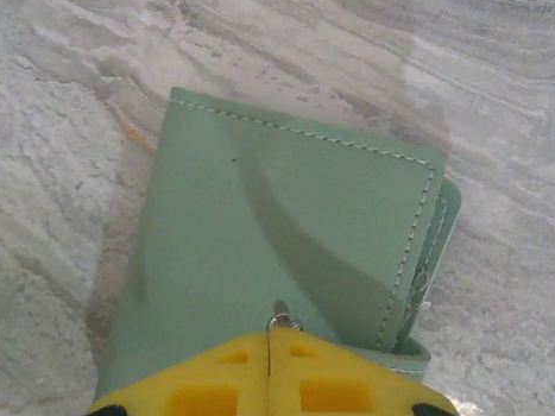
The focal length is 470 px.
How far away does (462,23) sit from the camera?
0.381ft

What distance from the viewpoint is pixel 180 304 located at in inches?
4.79

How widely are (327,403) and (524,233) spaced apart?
0.247 ft

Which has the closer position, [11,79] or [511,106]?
[511,106]

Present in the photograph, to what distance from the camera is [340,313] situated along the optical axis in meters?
0.115

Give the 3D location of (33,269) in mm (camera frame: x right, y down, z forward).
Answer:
(-80, 20, 150)

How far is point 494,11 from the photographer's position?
0.114 meters

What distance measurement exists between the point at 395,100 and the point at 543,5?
0.042 metres

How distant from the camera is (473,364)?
0.128 metres

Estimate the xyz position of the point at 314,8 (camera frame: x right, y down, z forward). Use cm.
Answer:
(1.0, -5.4, 12.2)

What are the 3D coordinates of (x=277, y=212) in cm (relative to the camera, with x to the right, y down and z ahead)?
(0.0, 0.1, 11.4)

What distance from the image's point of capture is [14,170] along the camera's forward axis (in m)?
0.147

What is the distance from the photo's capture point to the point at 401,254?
0.363 feet

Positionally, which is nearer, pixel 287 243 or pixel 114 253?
pixel 287 243

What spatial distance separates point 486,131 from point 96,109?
4.37 inches

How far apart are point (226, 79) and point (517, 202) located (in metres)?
0.084

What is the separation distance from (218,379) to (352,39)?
0.299 ft

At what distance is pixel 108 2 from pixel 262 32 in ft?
0.159

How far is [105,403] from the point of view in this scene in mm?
67

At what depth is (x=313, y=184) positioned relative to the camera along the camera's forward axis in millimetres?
112
